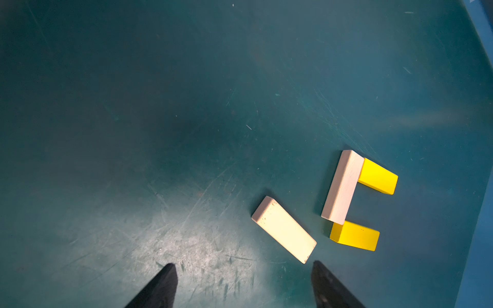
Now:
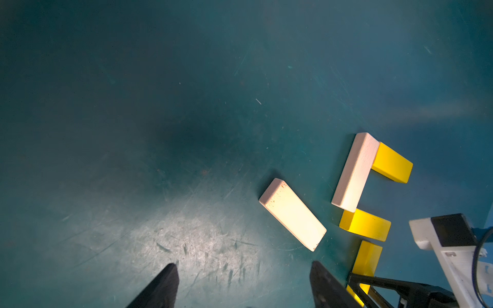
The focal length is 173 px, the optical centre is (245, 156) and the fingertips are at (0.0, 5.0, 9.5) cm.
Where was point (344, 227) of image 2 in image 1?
[334, 239]
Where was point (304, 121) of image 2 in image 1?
[292, 142]
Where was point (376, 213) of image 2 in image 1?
[365, 224]
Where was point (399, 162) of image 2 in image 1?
[384, 175]
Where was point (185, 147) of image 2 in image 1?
[182, 172]
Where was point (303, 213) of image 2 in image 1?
[293, 228]
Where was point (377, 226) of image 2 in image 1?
[366, 236]
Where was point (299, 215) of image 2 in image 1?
[289, 230]
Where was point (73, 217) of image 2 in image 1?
[79, 241]
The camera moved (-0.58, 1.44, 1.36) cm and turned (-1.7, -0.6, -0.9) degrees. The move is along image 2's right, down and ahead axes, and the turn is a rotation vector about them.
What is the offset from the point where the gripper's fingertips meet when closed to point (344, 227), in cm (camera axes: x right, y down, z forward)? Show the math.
Match in image 1: (334, 239)
Lens distortion: small
Without the rotation = (334, 239) rotated by (1.7, 0.6, 0.9) degrees = (334, 235)
Shift in x = 334 - 344 = -10 px
Pixels from centre = 334 - 245 = 89 px
Depth = (focal length × move right - pixels from centre × move ahead) / shift = (173 × (-0.58) - 89 × 1.36) / (-10) = (-100.34 - 121.04) / (-10) = -221.38 / (-10) = 22.1 cm
Right of the camera ≈ 12.8 cm
Down from the camera ≈ 8.6 cm
From the fingertips = (right, down, depth) - fingertips = (12.8, 8.6, 22.1) - (0.0, 5.0, 9.5) = (12.8, 3.6, 12.6) cm
If I closed now, would that point be between the fingertips? no
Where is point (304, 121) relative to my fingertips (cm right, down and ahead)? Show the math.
Match in image 1: (292, 142)
Lens distortion: small, but non-square pixels can throw off triangulation
Depth ≈ 17.7 cm
Right of the camera ≈ 6.1 cm
Down from the camera ≈ -3.4 cm
From the fingertips = (right, down, depth) - fingertips = (6.1, -3.4, 17.7) - (0.0, 5.0, 9.5) = (6.1, -8.4, 8.2) cm
If I closed now, would that point be between the fingertips? no
